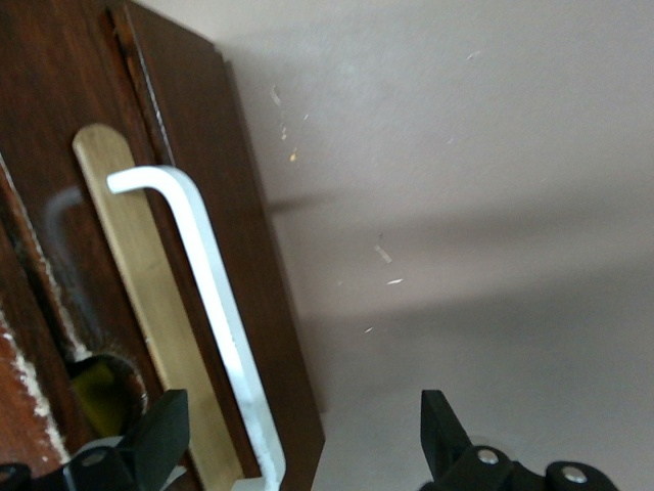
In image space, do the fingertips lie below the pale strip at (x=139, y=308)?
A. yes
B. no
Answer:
A.
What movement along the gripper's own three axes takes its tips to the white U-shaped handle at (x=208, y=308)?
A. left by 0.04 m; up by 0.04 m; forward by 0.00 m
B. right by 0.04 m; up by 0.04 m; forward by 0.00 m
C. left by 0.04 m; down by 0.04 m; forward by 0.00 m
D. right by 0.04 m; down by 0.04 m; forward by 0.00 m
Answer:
A.
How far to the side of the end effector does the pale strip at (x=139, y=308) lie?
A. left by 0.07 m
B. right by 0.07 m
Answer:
A.
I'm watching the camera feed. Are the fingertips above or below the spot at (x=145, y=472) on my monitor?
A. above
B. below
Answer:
A.
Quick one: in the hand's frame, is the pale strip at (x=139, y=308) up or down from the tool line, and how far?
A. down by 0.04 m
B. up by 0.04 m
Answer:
B.
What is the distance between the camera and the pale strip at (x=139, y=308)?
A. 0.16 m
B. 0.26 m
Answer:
A.
